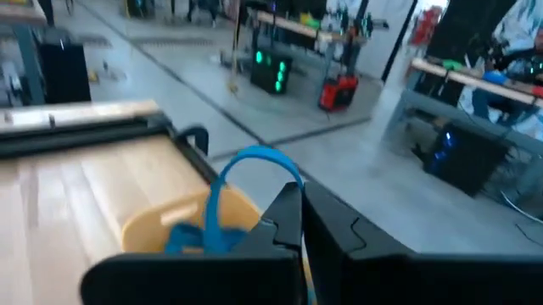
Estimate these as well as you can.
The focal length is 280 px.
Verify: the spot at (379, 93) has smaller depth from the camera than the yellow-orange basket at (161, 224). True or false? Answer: False.
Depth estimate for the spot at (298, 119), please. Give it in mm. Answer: Around 2906 mm.
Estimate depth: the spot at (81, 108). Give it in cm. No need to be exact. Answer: Around 61 cm.
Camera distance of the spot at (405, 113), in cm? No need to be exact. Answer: Around 278 cm.
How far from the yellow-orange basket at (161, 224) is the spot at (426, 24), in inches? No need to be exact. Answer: Around 190 in.
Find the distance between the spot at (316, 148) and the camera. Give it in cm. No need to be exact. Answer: Around 244 cm.
